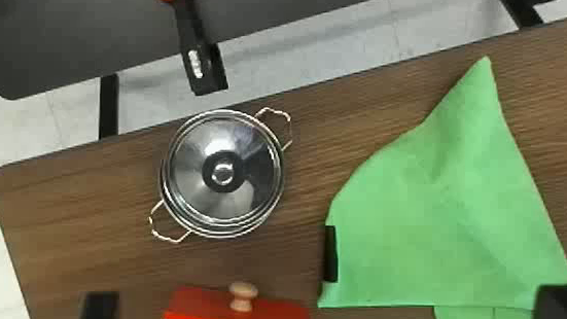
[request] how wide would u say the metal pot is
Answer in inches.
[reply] 4.0 in.
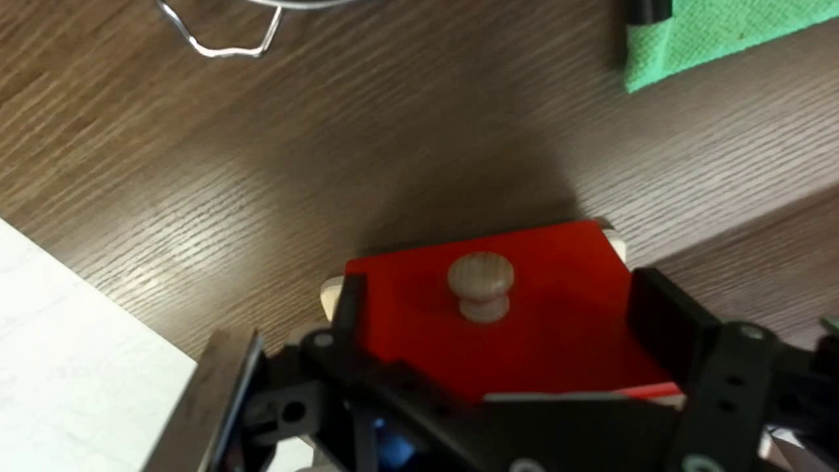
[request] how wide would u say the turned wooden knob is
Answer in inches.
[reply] 0.9 in.
